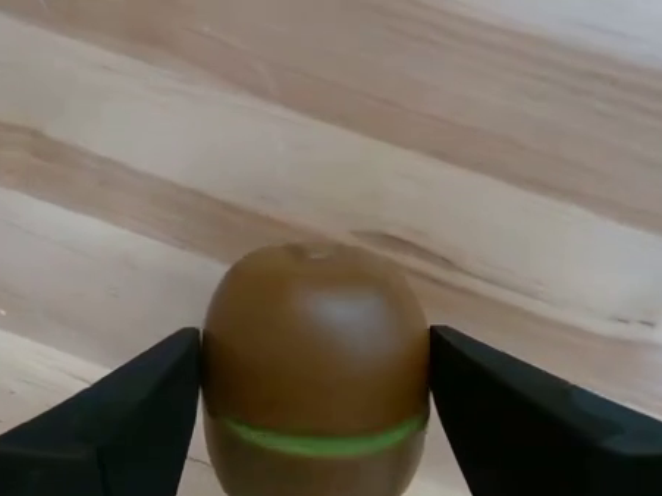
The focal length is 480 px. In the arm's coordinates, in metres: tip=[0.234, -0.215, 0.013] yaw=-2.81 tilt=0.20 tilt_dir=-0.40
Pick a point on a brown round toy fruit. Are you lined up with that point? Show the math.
Brown round toy fruit: pixel (316, 329)
Where the gripper would land: (320, 345)
Error right in the picture ≈ 0.000 m
Error up in the picture ≈ 0.013 m
Picture right, in the arm's axes = (cos(yaw), sin(yaw)) = (cos(-2.81), sin(-2.81)) = (-0.946, -0.326)
Picture up, in the arm's axes = (-sin(yaw), cos(yaw)) = (0.326, -0.946)
Move = error right × picture right + error up × picture up = 0.000 × (-0.946, -0.326) + 0.013 × (0.326, -0.946) = (0.004, -0.012) m
Goal = tip + move = (0.234, -0.215) + (0.004, -0.012) = (0.238, -0.227) m
Length of the move = √(0.004² + (-0.012)²) = 0.013 m
Lined up (within 0.02 m)? 0.013 < 0.02, so yes
